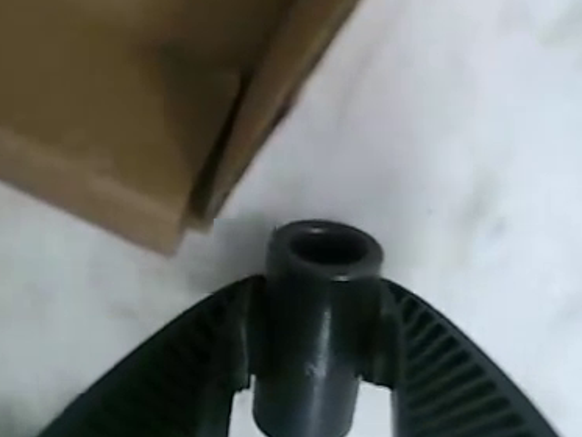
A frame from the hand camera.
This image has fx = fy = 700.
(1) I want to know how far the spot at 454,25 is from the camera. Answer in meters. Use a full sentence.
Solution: In this image, the depth of the spot at 454,25 is roughly 0.102m.
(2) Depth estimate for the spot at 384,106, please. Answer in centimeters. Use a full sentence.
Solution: Along the camera's viewing axis, the spot at 384,106 is 10.9cm out.
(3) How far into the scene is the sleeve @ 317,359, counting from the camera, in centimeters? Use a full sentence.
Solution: From the viewpoint of this photo, the sleeve @ 317,359 is 11.5cm away.
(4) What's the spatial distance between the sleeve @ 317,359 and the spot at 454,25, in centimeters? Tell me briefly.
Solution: Straight-line distance, the sleeve @ 317,359 to the spot at 454,25: 5.7cm.
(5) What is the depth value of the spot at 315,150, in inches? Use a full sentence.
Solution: Measured from the camera, the spot at 315,150 is 4.4in away.
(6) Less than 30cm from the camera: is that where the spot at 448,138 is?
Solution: yes
